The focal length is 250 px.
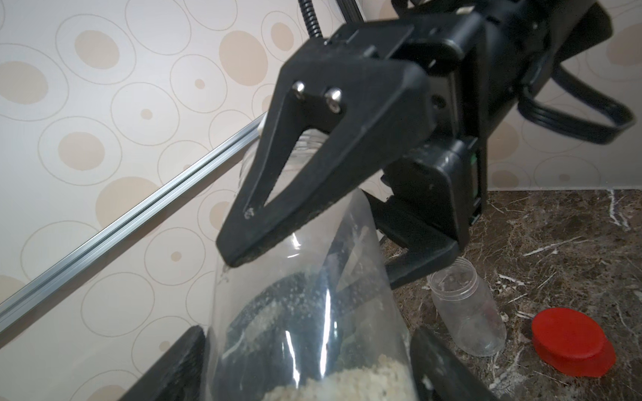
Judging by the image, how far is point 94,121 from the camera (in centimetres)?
40.2

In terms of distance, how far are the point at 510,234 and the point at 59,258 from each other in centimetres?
80.1

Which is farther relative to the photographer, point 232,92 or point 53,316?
point 232,92

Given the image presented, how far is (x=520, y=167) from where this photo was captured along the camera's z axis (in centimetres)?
62.9

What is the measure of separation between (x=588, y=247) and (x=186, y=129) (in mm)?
719

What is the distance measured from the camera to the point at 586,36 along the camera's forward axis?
125 millimetres

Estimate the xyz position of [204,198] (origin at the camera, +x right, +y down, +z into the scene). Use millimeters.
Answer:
(-237, -3, 500)

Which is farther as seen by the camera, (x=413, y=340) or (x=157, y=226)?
(x=157, y=226)

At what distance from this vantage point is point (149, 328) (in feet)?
1.484

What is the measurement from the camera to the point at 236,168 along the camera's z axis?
1.748 ft

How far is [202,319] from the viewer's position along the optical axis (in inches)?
19.78

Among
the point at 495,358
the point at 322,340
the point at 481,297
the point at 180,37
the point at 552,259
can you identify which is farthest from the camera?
the point at 180,37

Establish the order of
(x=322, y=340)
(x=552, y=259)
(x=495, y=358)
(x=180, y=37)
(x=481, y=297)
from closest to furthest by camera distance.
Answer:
1. (x=322, y=340)
2. (x=481, y=297)
3. (x=495, y=358)
4. (x=552, y=259)
5. (x=180, y=37)

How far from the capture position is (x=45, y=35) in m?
0.367

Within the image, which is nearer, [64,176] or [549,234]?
[64,176]

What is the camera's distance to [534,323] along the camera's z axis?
13.94 inches

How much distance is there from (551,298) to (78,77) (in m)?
0.811

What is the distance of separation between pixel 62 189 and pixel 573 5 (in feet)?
1.934

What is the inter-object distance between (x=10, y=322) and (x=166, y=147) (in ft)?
1.036

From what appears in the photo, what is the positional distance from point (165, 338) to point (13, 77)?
466 millimetres

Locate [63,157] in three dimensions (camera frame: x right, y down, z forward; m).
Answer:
(-0.415, -0.066, 0.380)

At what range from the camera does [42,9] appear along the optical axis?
0.364 m

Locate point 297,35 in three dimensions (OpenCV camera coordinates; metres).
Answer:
(-0.059, -0.374, 0.599)
